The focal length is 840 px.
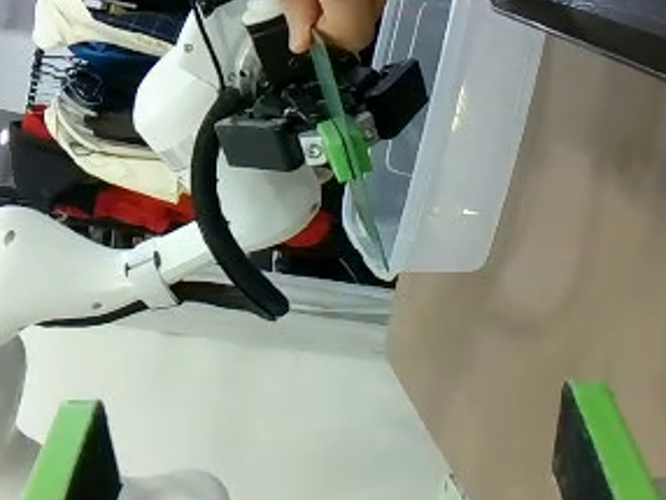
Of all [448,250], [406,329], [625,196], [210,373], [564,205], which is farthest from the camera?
[210,373]

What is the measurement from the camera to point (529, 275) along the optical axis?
27.95 inches

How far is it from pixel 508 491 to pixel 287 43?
16.49 inches

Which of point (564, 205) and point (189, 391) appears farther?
point (189, 391)

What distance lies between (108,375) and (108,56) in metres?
0.77

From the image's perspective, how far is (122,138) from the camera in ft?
6.29

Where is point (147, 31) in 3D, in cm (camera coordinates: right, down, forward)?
(-41.8, -48.8, 181.0)

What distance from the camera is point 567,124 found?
0.68m

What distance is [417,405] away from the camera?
0.91m

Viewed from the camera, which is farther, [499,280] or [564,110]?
[499,280]

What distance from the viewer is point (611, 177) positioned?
0.60 m

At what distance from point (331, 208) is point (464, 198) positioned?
4.666 feet

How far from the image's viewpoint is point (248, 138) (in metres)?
0.53

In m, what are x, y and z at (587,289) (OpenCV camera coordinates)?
(0.192, 0.032, 0.614)

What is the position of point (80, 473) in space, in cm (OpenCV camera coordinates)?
(-3.8, 3.4, 11.9)

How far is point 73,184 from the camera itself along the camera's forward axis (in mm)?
1975

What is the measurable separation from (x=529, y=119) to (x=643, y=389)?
1.007 ft

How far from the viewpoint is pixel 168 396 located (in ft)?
6.57

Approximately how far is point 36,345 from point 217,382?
44.9cm

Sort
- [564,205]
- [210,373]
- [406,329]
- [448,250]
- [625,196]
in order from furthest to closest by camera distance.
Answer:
[210,373] > [406,329] > [448,250] > [564,205] > [625,196]

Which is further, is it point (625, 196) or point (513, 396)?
point (513, 396)

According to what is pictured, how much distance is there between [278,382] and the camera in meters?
2.04

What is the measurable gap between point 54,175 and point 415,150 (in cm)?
135.7
